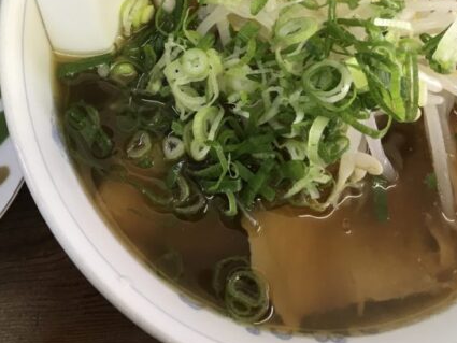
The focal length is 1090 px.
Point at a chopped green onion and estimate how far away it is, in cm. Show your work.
Position in the image: (241, 289)
Edges: (222, 260), (260, 320)
Apparent size = sqrt((260 - 222)^2 + (320 - 260)^2) = 71 px
True size ≈ 2.5 cm
Distance = focal length * true size / apparent size = 1090 * 2.5 / 71 = 38.4 cm
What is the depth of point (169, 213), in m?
0.394
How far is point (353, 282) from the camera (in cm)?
38.9
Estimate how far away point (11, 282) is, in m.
0.428
